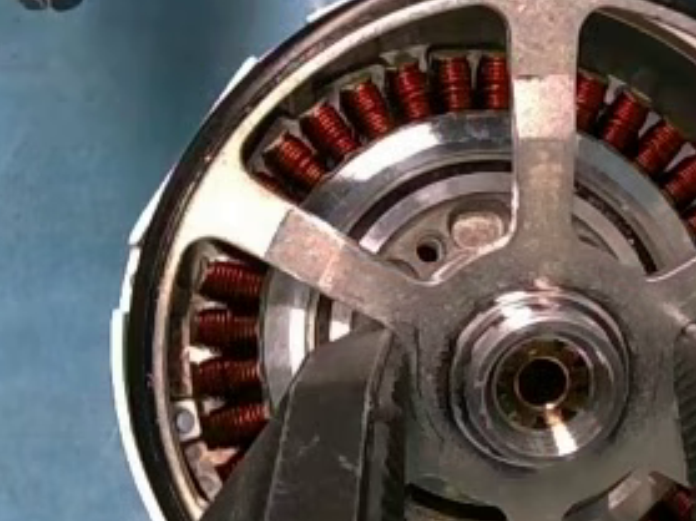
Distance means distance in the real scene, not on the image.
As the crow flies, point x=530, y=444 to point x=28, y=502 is 9.0 cm.
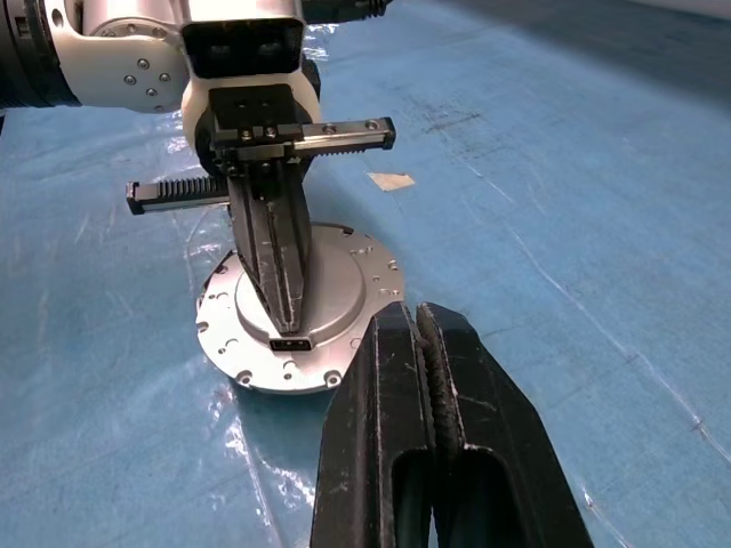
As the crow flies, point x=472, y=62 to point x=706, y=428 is 41.5 cm.
